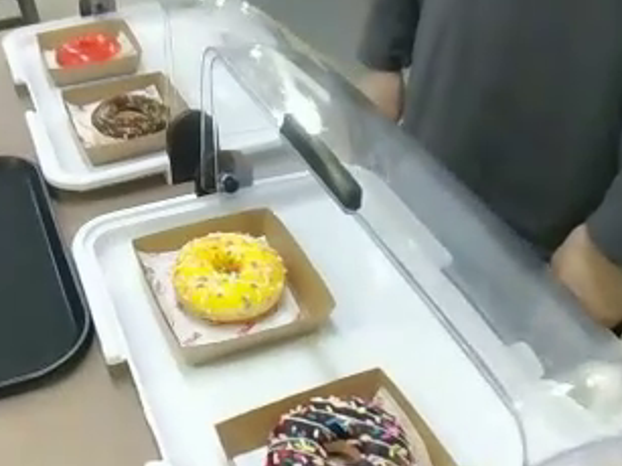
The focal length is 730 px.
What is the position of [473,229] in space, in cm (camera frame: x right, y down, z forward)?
(9.5, -0.2, 42.0)

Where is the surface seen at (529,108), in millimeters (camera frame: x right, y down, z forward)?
(197, -111, 630)

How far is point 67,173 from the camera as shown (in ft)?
2.400

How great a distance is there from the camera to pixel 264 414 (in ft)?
1.566

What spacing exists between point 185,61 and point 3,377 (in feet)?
1.071

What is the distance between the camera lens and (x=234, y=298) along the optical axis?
0.561m

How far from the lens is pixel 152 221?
0.655 meters

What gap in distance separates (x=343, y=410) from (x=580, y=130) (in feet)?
1.062

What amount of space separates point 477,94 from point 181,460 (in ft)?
1.388

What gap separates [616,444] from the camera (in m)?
0.342

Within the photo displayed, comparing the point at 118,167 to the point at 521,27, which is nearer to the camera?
the point at 521,27

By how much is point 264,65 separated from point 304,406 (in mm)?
254

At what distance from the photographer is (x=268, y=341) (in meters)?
0.552

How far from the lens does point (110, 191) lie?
728mm

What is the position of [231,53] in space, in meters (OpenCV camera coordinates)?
(-0.060, -0.141, 0.560)

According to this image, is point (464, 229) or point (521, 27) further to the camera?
point (521, 27)

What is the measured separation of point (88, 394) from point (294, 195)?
290mm

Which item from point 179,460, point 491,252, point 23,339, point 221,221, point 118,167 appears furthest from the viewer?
point 118,167

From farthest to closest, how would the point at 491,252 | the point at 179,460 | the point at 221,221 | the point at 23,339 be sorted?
the point at 221,221
the point at 23,339
the point at 179,460
the point at 491,252

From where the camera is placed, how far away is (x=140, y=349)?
0.544 m

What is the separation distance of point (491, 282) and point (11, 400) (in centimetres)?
36.1

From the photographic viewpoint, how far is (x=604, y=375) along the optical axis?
34.6cm

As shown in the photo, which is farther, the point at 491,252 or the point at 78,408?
the point at 78,408
